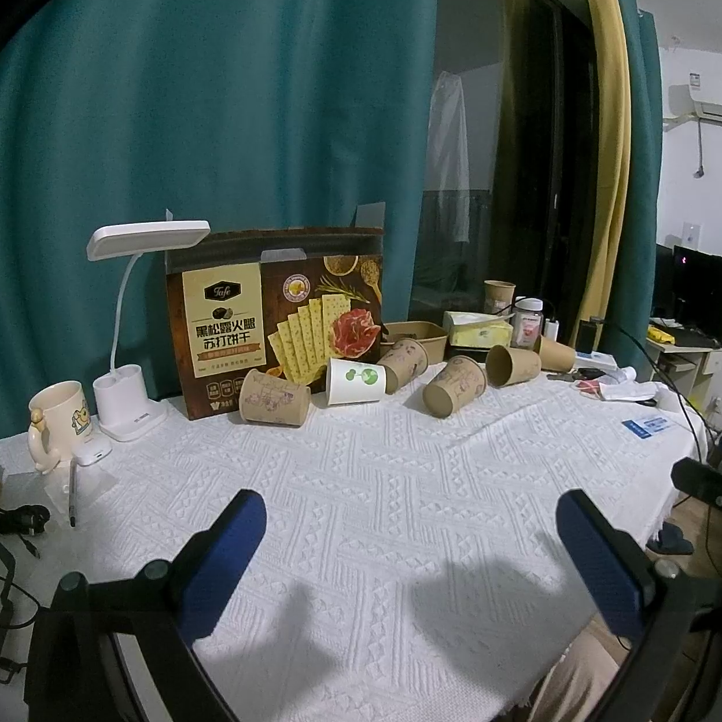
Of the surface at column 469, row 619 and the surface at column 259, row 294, the surface at column 259, row 294 is higher.
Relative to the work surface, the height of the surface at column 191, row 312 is 16 cm.
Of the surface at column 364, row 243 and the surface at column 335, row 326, the surface at column 335, row 326 is lower.
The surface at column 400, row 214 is 28 cm above the work surface.
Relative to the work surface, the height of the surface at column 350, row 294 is 15 cm.
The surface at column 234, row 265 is 21 cm above the work surface.
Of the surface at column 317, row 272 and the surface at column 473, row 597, the surface at column 473, row 597 is lower.
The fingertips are 17 cm off the work surface.
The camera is 26 cm above the work surface.
